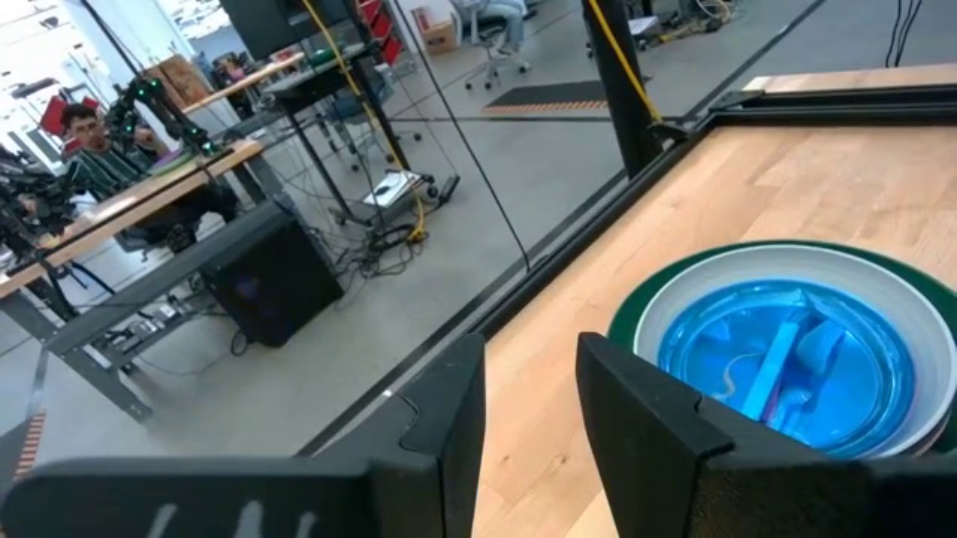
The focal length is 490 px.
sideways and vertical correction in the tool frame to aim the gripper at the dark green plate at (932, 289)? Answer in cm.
31.9 cm to the right / 7.5 cm down

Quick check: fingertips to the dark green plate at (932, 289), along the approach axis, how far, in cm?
~23.1 cm

